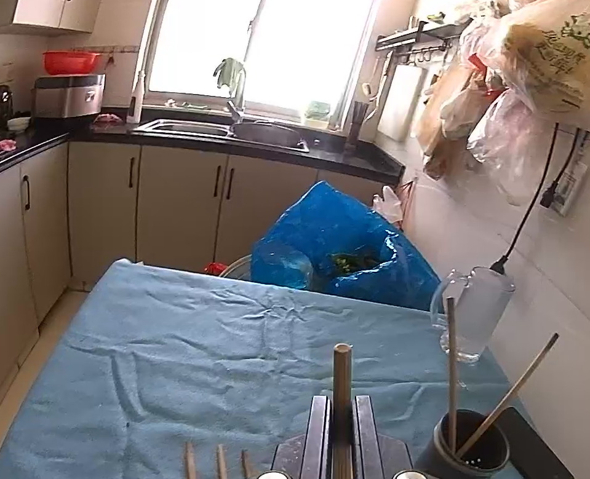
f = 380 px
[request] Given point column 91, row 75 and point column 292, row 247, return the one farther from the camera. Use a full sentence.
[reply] From the camera's viewpoint, the farther of point column 91, row 75 and point column 292, row 247 is point column 91, row 75.
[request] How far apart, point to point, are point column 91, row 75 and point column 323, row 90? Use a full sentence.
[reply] The 3D distance between point column 91, row 75 and point column 323, row 90 comes to 121.4 cm.
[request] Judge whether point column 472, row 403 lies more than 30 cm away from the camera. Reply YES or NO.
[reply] YES
